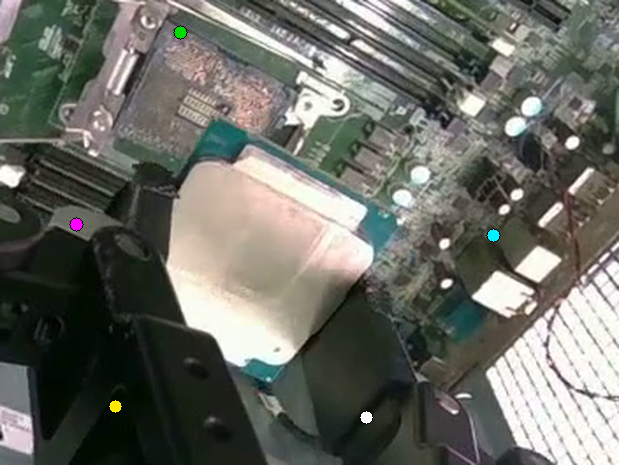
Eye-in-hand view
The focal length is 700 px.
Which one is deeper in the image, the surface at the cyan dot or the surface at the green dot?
The surface at the cyan dot

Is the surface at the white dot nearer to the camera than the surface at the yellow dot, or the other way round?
The surface at the yellow dot

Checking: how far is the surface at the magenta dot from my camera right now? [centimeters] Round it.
12cm

